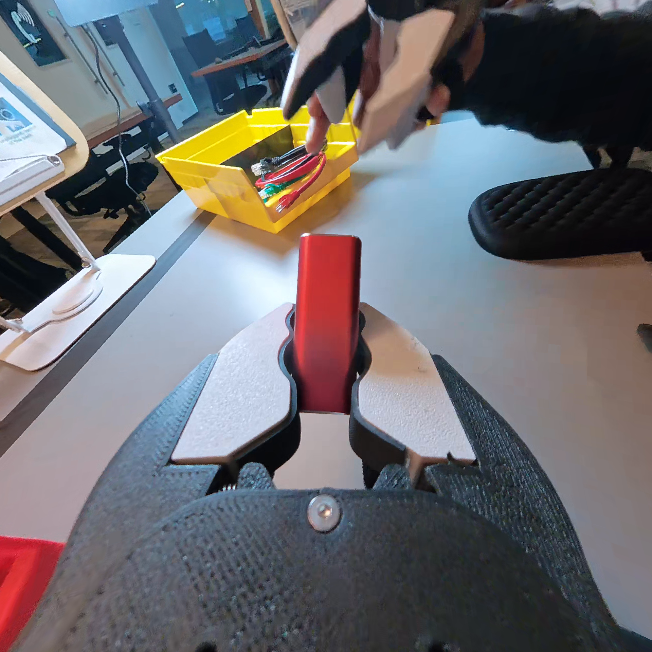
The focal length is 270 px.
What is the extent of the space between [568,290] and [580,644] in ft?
0.919

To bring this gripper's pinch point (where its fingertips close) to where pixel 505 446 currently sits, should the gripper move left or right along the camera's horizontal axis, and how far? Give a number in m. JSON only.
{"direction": "right", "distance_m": 0.043}

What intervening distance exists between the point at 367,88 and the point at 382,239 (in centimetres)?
15.8

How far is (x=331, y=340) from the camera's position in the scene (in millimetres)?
95

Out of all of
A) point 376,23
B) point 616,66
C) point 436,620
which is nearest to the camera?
point 436,620

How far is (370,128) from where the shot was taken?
0.161 m

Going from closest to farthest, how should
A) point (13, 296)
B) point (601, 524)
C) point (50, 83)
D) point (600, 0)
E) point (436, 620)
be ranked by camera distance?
point (436, 620) → point (601, 524) → point (600, 0) → point (13, 296) → point (50, 83)

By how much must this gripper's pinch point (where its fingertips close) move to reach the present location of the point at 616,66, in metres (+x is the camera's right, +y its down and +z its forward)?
(0.236, -0.201, 0.077)

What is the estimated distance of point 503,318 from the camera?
238 mm

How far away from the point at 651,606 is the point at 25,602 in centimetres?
31.6

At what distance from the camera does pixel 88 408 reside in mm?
286

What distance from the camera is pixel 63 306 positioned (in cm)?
41.4

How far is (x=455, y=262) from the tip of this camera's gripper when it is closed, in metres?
0.213

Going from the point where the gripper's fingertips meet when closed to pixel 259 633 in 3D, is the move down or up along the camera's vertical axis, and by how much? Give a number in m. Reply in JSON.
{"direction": "down", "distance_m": 0.051}

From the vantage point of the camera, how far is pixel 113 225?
8.745ft

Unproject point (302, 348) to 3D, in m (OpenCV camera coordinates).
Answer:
(-0.008, 0.008, 0.095)

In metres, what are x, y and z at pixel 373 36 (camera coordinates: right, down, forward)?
(0.035, -0.213, 0.201)

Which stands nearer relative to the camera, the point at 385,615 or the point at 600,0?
the point at 385,615

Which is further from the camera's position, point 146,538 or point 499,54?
point 499,54

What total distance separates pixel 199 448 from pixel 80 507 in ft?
0.846

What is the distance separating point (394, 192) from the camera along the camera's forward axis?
41.8 cm

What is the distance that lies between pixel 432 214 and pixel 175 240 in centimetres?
43.2

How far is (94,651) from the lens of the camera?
36 mm

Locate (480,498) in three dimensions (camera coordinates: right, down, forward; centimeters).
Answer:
(3.1, 3.5, 5.6)

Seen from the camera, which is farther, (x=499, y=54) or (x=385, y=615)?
(x=499, y=54)

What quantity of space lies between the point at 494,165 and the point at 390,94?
0.332m

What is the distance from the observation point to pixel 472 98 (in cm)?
24.3
